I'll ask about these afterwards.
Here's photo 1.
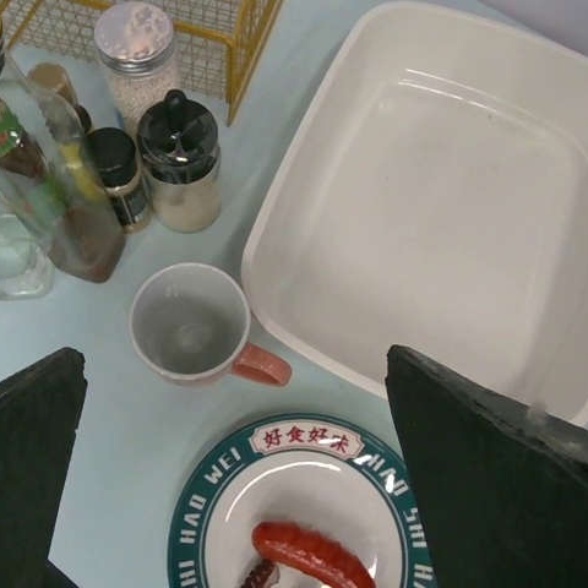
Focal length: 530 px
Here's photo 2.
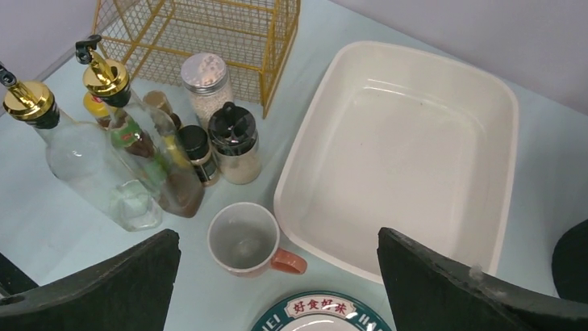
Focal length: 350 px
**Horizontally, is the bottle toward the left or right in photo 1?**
Left

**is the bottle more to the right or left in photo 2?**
Left

